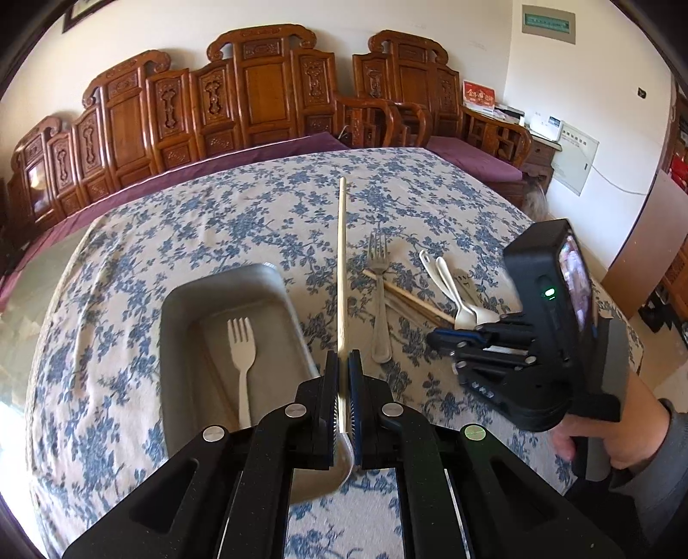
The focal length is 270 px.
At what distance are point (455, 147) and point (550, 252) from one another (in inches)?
50.48

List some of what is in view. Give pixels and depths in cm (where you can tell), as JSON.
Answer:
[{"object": "white fork", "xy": [242, 357], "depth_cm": 22.9}, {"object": "grey tray", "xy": [180, 301], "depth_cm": 22.7}, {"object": "pale chopstick", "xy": [341, 257]}]

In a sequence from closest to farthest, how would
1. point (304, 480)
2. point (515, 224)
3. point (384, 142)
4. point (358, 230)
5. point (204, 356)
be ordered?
point (304, 480) < point (204, 356) < point (358, 230) < point (515, 224) < point (384, 142)

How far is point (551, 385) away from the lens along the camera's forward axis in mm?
107

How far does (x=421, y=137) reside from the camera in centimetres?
77.0

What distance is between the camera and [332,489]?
0.158 m

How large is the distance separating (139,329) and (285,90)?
121.8 centimetres

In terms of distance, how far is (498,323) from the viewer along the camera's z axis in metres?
0.202

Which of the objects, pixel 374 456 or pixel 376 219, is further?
pixel 376 219

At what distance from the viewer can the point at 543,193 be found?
4.359 feet

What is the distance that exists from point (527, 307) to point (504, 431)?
5.98 inches

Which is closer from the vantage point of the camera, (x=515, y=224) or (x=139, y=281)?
(x=139, y=281)

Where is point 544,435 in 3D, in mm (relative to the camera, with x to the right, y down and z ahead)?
(198, 141, 175)

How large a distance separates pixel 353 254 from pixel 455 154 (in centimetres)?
96.1

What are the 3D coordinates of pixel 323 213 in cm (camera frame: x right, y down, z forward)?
(-3.3, -12.6, 41.1)

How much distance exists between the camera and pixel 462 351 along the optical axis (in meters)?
0.187

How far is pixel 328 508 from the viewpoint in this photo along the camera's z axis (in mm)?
149

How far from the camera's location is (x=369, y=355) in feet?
0.800
